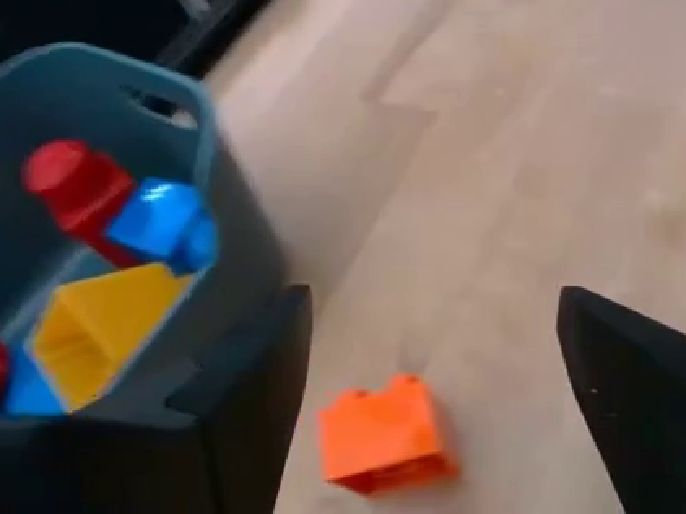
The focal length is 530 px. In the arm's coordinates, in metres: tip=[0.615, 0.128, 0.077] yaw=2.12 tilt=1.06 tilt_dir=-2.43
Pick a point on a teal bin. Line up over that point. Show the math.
Teal bin: pixel (59, 256)
Spot straight below the gripper: (483, 425)
Error right in the image: about -0.191 m
Error up in the image: about 0.094 m
Image right, in the arm's axes = (cos(yaw), sin(yaw)) = (cos(2.12), sin(2.12)) = (-0.522, 0.853)
Image up, in the arm's axes = (-sin(yaw), cos(yaw)) = (-0.853, -0.522)
Move = error right * image right + error up * image up = -0.191 * (-0.522, 0.853) + 0.094 * (-0.853, -0.522) = (0.020, -0.212) m
Target = tip + move = (0.615, 0.128) + (0.020, -0.212) = (0.635, -0.084) m
Distance to move = sqrt(0.020^2 + (-0.212)^2) = 0.213 m
Lined up before moving (within 0.02 m)? 0.213 >= 0.02, so no
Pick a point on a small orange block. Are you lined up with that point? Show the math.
Small orange block: pixel (379, 433)
Spot straight below the gripper: (483, 425)
Error right in the image: about -0.026 m
Error up in the image: about -0.006 m
Image right, in the arm's axes = (cos(yaw), sin(yaw)) = (cos(2.12), sin(2.12)) = (-0.522, 0.853)
Image up, in the arm's axes = (-sin(yaw), cos(yaw)) = (-0.853, -0.522)
Move = error right * image right + error up * image up = -0.026 * (-0.522, 0.853) + (-0.006) * (-0.853, -0.522) = (0.019, -0.019) m
Target = tip + move = (0.615, 0.128) + (0.019, -0.019) = (0.634, 0.109) m
Distance to move = sqrt(0.019^2 + (-0.019)^2) = 0.027 m
Lined up (within 0.02 m)? 0.027 >= 0.02, so no
